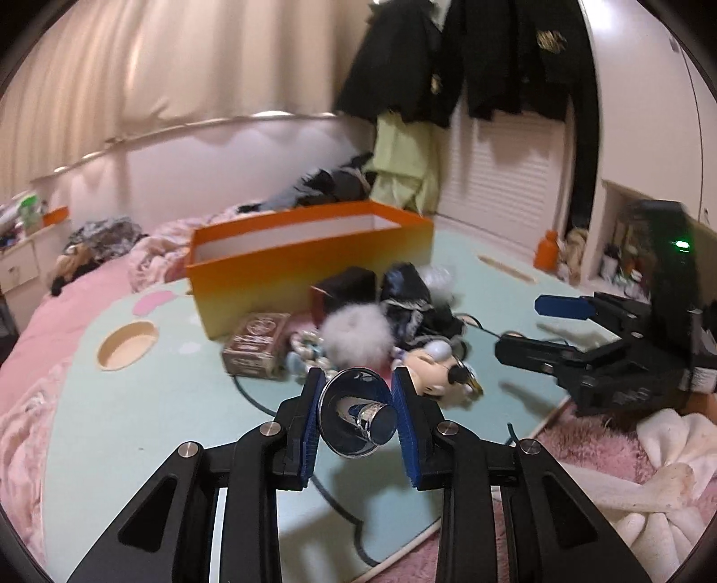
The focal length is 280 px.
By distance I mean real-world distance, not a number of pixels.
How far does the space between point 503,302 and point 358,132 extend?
148.9cm

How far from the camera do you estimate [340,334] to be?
0.576 ft

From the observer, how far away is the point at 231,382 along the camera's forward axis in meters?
0.171

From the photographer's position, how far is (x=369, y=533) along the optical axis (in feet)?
0.297

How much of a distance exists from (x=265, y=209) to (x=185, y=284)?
2.974 feet

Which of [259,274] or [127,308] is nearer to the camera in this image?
[259,274]

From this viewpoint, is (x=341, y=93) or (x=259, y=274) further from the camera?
(x=341, y=93)

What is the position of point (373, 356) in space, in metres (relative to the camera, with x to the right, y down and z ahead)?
(0.009, 0.031, 0.167)

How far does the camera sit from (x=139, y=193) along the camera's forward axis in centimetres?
98.7

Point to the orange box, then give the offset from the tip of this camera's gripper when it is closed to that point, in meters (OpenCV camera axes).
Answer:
(309, 260), offset (-0.039, -0.071, 0.090)

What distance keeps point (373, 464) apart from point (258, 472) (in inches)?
3.32

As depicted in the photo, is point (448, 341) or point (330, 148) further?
point (330, 148)

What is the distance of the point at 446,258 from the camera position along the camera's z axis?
1.205 ft

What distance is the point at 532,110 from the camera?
0.531 metres

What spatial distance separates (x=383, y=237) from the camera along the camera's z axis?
0.246m

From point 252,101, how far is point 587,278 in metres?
1.564

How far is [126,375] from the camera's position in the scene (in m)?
0.163

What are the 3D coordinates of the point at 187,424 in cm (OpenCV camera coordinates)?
(-10.6, 7.4, 13.5)
